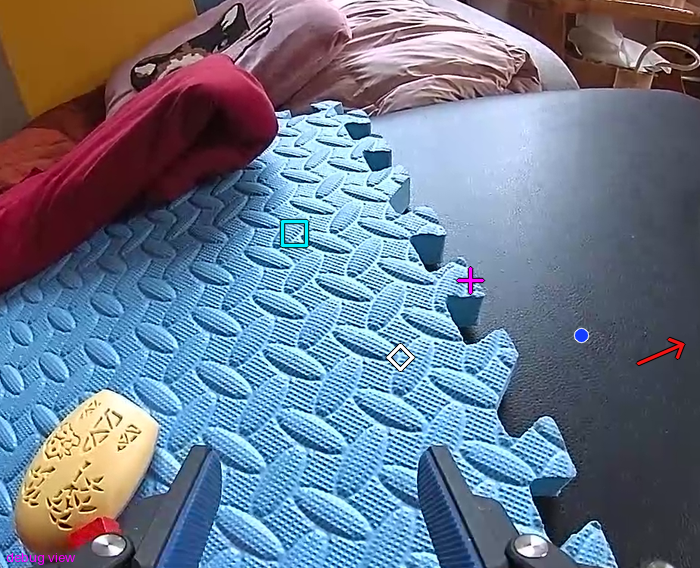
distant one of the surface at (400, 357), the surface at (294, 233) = The surface at (294, 233)
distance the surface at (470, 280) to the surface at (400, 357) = 2.2 inches
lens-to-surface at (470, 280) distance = 8.6 inches
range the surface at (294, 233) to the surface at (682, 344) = 8.4 inches
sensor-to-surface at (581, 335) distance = 7.6 inches
